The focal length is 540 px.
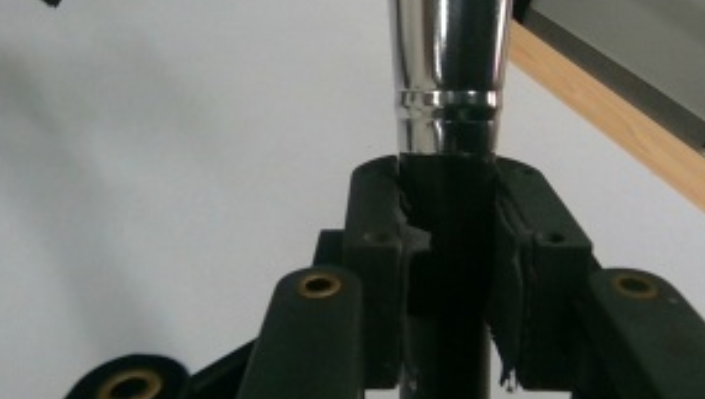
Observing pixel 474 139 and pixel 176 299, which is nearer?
pixel 474 139

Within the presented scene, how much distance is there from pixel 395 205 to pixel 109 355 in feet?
0.606

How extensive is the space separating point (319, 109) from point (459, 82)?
27.5 centimetres

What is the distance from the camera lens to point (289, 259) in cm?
27.3

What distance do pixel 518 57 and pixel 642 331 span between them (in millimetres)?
467

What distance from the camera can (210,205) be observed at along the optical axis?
28.9 cm

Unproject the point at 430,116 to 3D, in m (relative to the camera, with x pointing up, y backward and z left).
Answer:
(0.014, -0.091, -0.013)

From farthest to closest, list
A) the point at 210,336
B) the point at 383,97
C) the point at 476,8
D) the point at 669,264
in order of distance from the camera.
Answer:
the point at 383,97
the point at 669,264
the point at 210,336
the point at 476,8

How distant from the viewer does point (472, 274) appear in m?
0.094

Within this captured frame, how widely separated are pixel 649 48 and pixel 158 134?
5.651ft

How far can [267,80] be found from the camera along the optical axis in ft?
1.210

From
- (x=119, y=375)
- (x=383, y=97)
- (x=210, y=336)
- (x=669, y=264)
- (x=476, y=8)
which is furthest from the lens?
(x=383, y=97)

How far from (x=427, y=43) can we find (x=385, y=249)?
3.6cm

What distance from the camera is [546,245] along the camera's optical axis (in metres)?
0.075

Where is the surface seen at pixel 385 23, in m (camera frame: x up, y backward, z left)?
(0.150, -0.449, -0.029)

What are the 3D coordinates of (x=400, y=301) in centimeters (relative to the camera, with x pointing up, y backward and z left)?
(-1.5, -8.0, -0.7)

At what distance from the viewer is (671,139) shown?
436 millimetres

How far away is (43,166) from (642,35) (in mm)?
1777

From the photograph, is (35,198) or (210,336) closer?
(210,336)

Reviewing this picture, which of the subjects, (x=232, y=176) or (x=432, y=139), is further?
(x=232, y=176)

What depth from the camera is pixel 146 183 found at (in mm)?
292

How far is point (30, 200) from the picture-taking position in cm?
27.4

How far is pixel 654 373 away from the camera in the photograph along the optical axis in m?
0.055
